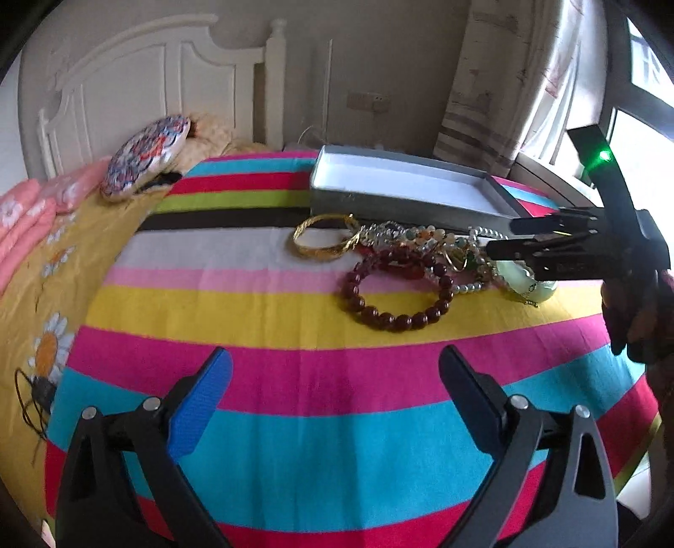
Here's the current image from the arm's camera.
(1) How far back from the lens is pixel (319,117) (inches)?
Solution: 34.6
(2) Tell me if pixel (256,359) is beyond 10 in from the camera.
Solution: no
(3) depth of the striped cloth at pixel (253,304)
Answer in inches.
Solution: 7.0
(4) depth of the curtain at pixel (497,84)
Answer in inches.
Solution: 21.3
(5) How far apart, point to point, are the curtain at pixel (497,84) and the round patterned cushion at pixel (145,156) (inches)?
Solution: 42.9
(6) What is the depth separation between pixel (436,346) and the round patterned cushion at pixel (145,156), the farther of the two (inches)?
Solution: 14.4
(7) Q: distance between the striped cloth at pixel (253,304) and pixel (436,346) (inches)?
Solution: 5.1
